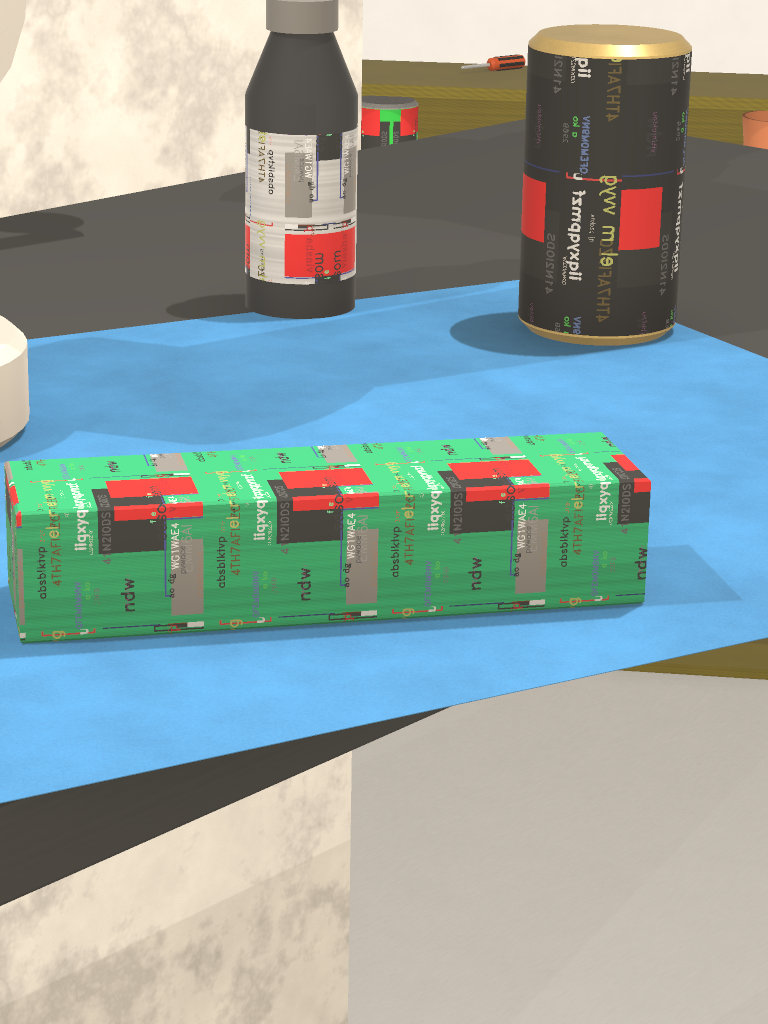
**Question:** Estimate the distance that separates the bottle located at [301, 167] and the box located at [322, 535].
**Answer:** It's about 34.8 centimetres.

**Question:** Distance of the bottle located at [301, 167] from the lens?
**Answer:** Roughly 100.5 centimetres from the viewpoint.

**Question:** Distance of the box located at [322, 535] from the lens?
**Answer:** 69.1 centimetres from the camera.

